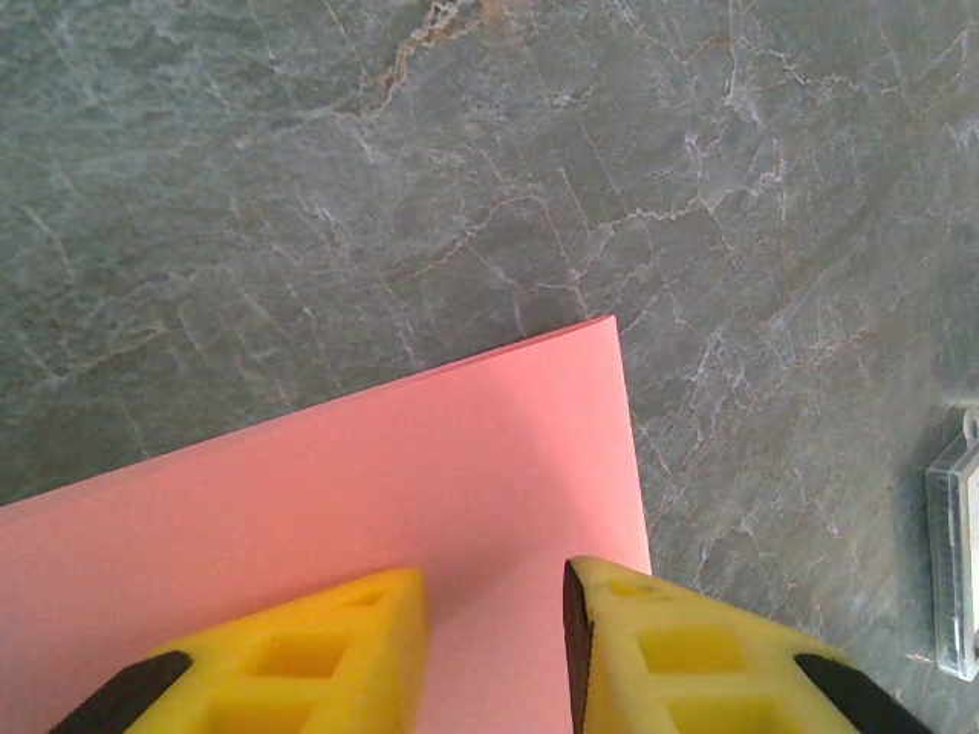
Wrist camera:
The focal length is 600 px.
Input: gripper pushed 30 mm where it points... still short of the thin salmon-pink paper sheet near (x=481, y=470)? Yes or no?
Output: no
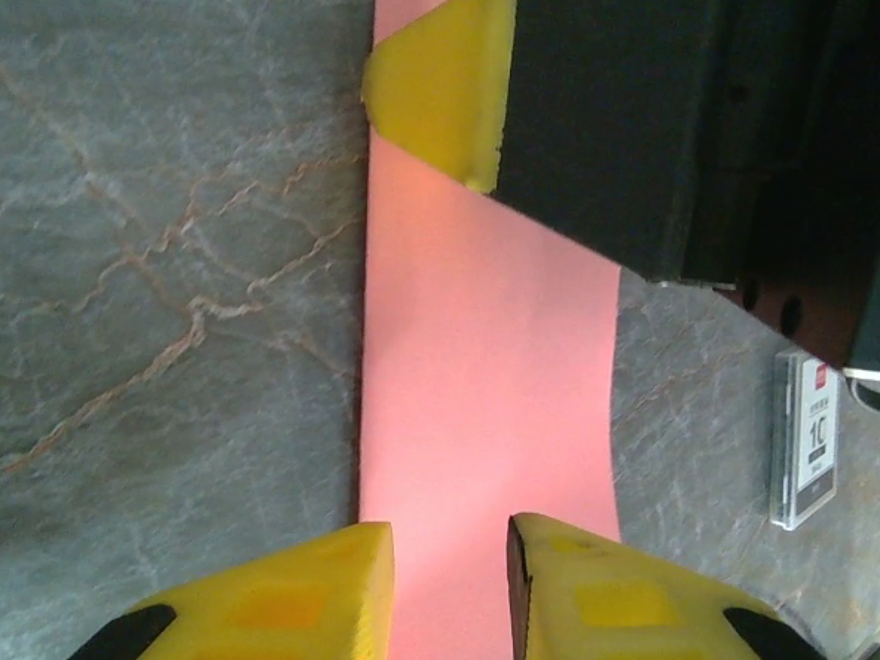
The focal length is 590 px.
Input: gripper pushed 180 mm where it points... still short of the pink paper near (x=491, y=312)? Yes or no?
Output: no
